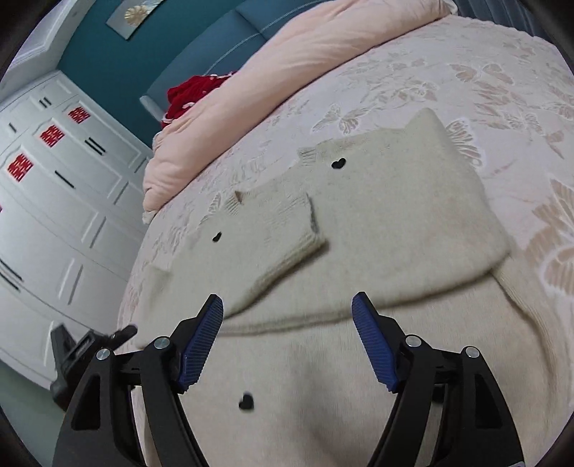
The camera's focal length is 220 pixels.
Which is the far one, the point at <132, 368> or the point at <306, 297>? Format: JSON
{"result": "point at <306, 297>"}
Please report the distance between the lens and the pink quilt at <287, 65>. Answer in cm. A rough figure will do. Format: JSON
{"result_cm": 56}
